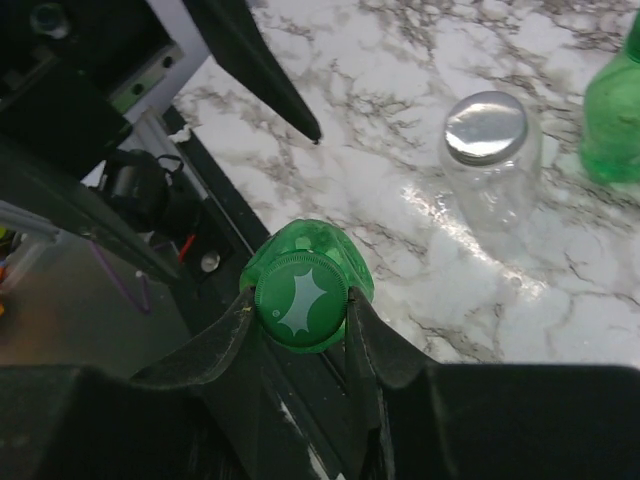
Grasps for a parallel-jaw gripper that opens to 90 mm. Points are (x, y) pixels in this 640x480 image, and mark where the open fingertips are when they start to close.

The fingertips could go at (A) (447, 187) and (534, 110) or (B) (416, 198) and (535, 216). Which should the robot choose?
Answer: A

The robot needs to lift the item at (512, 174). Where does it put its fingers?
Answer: [[429, 169], [558, 133]]

